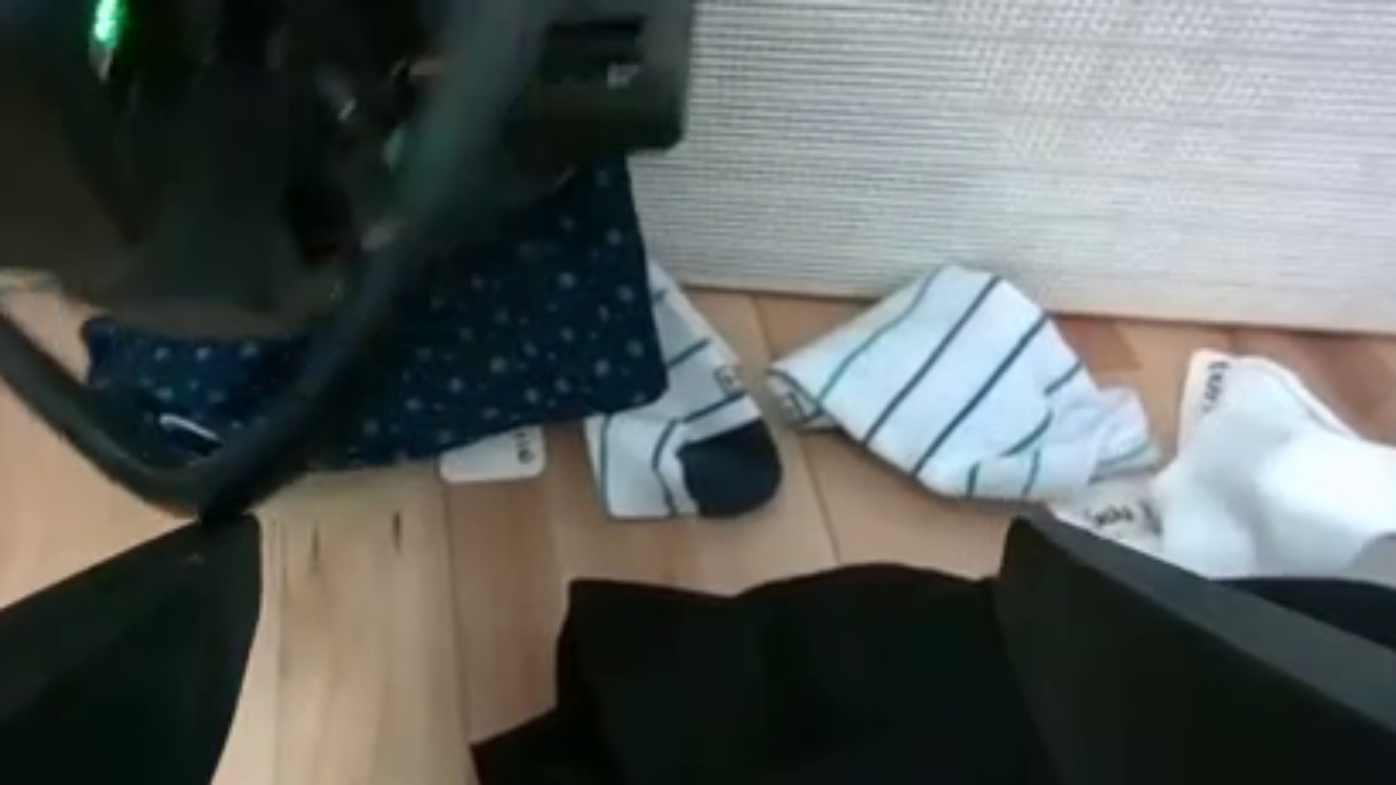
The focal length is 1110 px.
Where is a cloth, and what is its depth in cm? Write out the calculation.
Position in the image: (953, 380)
Edge pixels: (846, 325), (1137, 467)
Span in pixels = √((1137 − 846)² + (467 − 325)²) = 324 px
Actual span ≈ 10.1 cm
Distance = focal length × actual span ÷ span in pixels = 1110 × 10.1 ÷ 324 = 34.6 cm
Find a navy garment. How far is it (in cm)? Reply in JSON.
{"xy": [530, 349], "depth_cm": 34.9}
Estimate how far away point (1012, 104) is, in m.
0.339
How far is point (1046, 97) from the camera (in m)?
0.335
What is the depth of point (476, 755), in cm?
30.4
